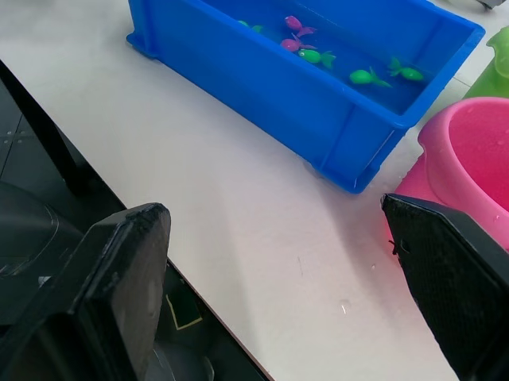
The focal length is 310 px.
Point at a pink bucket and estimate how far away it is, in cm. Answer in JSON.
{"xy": [460, 172], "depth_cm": 16.9}
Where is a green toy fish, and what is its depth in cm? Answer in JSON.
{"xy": [359, 77], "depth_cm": 31.4}
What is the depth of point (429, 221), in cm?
7.5
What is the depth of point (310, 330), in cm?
20.2
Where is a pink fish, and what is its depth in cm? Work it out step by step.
Pixel: (294, 24)
Endpoints: (284, 20), (308, 33)
Span in the image = √((308 − 284)² + (33 − 20)²) = 27 px
True span ≈ 3.1 cm
Distance from the camera = focal length × true span / span in the image = 310 × 3.1 / 27 = 35.6 cm
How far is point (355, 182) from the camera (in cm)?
25.4
